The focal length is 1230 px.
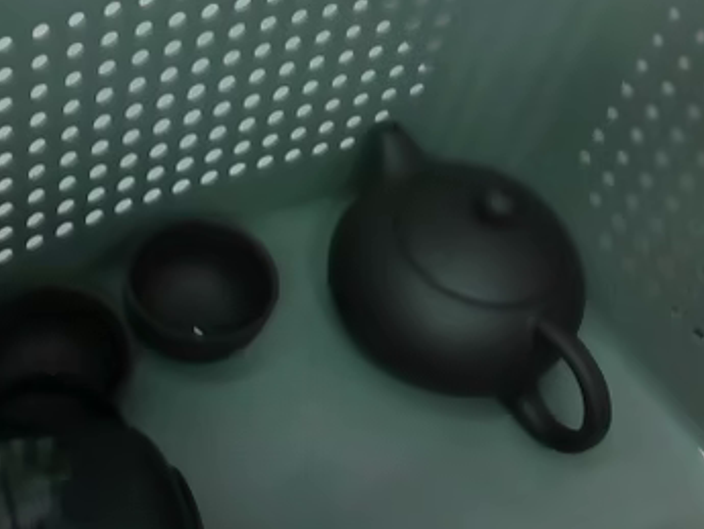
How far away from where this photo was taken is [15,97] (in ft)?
1.03

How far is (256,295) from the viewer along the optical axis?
392mm

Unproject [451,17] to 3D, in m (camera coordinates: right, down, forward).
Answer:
(0.031, -0.077, 0.383)

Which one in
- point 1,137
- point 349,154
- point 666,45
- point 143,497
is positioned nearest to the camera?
point 143,497

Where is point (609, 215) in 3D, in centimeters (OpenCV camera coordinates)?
(8.3, -1.6, 41.3)

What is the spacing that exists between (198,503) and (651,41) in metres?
0.19

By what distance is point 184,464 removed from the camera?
367 millimetres

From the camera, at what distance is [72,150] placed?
0.34 meters

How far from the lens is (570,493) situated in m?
0.39

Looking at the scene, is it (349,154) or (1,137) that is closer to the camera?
(1,137)

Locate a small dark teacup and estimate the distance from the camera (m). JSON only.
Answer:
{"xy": [203, 291], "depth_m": 0.393}

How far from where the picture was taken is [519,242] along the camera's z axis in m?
0.38

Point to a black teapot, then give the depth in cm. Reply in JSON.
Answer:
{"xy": [458, 280], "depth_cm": 37.3}

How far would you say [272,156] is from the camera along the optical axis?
0.40m

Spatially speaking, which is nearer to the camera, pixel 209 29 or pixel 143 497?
pixel 143 497

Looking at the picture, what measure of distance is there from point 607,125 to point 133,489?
201 millimetres

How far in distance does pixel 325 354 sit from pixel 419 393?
0.105 ft

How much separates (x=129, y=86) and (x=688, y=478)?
214 mm

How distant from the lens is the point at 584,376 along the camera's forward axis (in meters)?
0.38
